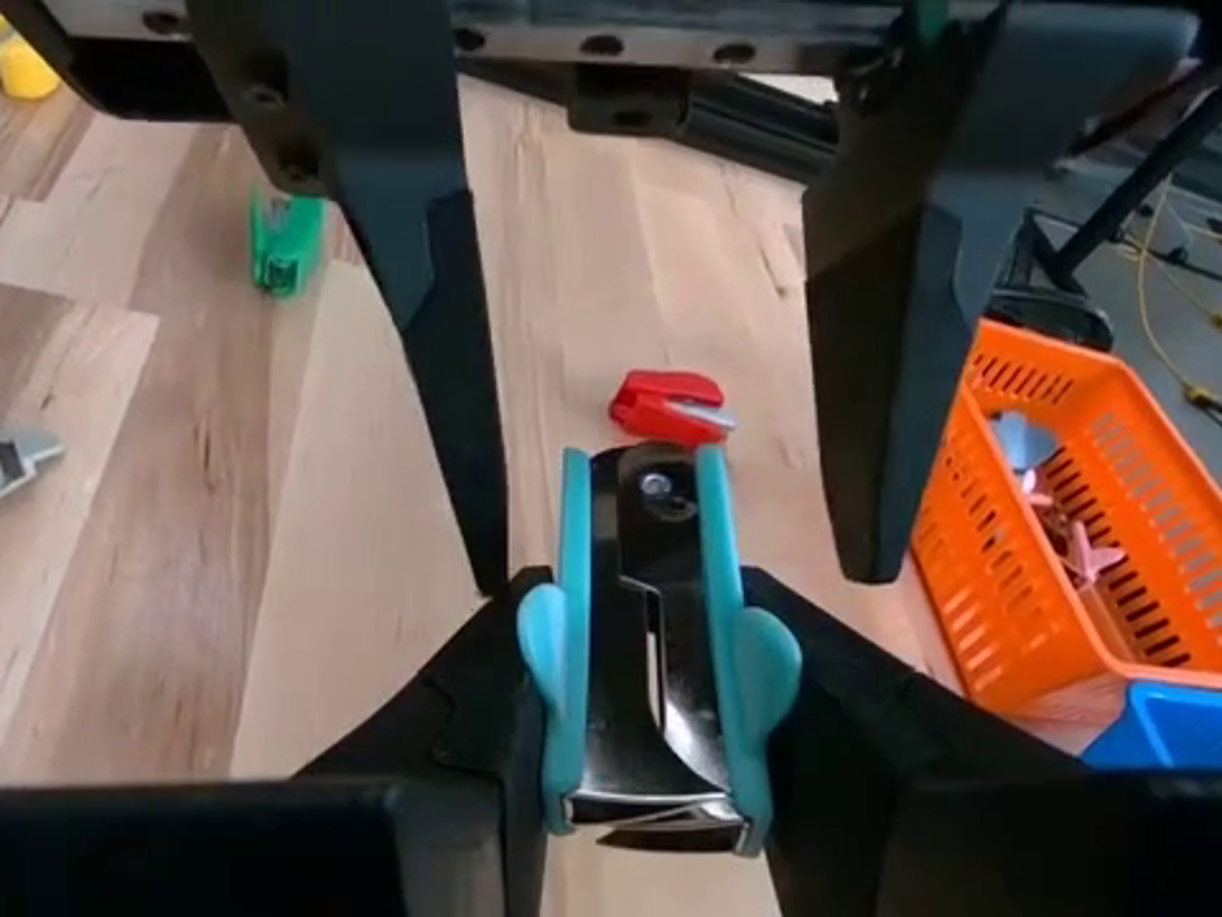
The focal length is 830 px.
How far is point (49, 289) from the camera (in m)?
0.241
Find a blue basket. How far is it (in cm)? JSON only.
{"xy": [1185, 727], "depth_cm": 22.7}
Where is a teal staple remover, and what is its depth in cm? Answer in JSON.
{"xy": [665, 663], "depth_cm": 8.9}
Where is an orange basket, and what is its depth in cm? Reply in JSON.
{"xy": [1192, 615], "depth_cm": 29.5}
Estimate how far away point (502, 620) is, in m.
0.088
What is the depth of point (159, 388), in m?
0.234
